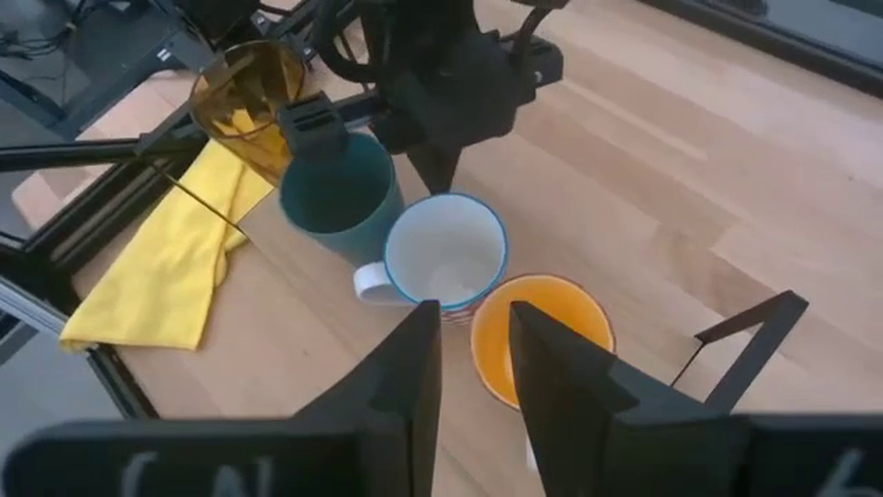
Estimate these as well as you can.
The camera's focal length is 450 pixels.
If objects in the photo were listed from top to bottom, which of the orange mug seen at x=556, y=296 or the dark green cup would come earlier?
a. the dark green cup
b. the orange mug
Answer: a.
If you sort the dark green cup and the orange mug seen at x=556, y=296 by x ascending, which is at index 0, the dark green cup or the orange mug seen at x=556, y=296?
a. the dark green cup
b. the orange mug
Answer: a.
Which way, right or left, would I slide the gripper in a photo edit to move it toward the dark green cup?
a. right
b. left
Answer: b.
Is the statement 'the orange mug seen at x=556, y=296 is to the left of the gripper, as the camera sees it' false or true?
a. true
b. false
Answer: b.
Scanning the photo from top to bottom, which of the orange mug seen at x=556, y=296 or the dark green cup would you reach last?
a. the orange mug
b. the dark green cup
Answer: a.
